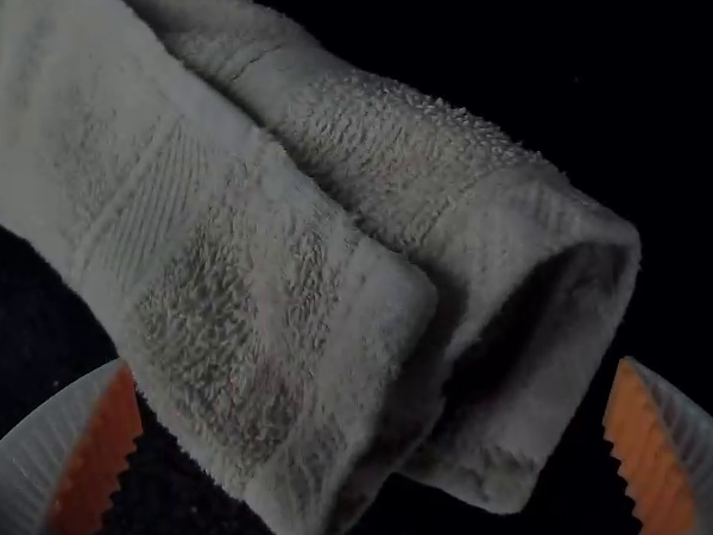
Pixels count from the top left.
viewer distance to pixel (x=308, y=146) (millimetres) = 126
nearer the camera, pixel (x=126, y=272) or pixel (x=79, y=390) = pixel (x=79, y=390)
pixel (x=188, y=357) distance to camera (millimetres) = 130
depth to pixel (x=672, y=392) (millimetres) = 102
